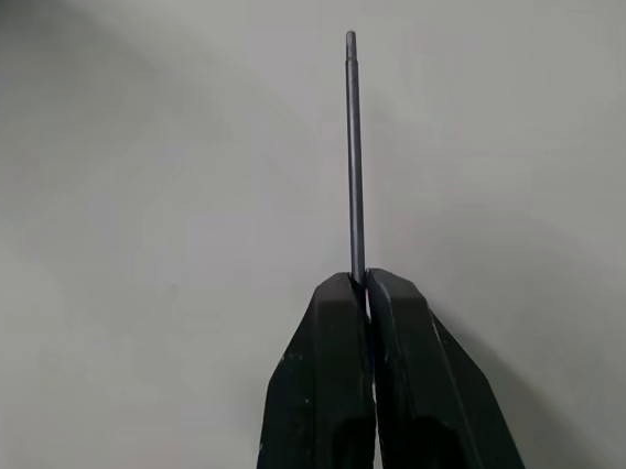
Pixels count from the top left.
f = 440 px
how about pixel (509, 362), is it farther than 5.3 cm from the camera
yes
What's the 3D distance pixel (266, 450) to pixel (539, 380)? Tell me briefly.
Roughly 9.0 cm.
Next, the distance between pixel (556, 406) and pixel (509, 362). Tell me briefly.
Roughly 1.6 cm in a straight line.
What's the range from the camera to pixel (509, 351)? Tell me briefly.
Depth: 11.9 cm.
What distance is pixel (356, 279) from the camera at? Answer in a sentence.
The camera is 9.5 cm from pixel (356, 279).
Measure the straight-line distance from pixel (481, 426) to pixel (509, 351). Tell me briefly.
About 6.7 cm, straight-line.
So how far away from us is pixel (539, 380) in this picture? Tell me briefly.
Close to 11.5 cm.
